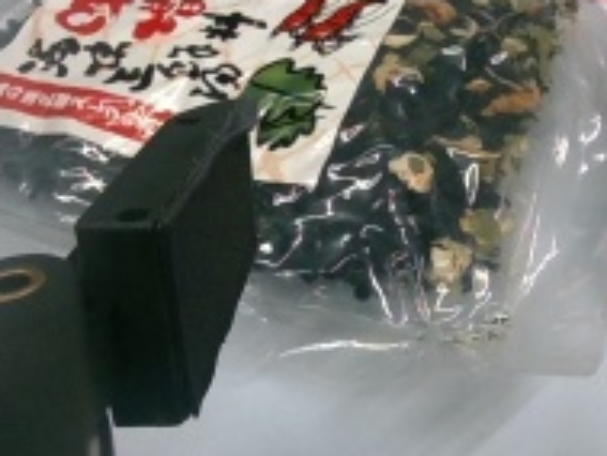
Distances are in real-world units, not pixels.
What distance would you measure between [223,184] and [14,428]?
0.044 meters

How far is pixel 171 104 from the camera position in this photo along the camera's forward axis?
21.5 cm

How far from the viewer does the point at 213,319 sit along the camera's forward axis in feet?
0.302

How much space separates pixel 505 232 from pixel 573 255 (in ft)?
0.071

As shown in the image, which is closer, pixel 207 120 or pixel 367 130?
pixel 207 120

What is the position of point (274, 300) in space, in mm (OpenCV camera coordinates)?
(-7, 18, 179)

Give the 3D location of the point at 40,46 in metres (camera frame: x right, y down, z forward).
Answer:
(-0.085, -0.060, 0.237)

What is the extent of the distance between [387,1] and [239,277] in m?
0.168

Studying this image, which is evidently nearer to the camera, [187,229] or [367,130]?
[187,229]

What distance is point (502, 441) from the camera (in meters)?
0.165

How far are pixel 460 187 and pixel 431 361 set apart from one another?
1.89 inches

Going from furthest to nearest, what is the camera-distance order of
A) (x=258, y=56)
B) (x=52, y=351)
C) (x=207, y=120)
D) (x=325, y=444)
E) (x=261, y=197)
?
(x=258, y=56) > (x=261, y=197) > (x=325, y=444) > (x=207, y=120) > (x=52, y=351)

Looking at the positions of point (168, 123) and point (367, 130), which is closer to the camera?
point (168, 123)

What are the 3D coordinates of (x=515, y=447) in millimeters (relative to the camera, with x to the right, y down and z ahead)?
(51, 53, 164)

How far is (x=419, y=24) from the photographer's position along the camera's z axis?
0.233m

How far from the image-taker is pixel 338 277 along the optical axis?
0.176 m

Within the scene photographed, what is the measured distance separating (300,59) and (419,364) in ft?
0.332

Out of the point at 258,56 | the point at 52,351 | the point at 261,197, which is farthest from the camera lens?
the point at 258,56

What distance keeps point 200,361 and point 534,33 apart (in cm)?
19.7

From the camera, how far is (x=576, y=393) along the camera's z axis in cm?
17.1

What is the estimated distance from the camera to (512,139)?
204 millimetres

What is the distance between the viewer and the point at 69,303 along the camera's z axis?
7.4 cm

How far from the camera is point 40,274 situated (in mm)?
79
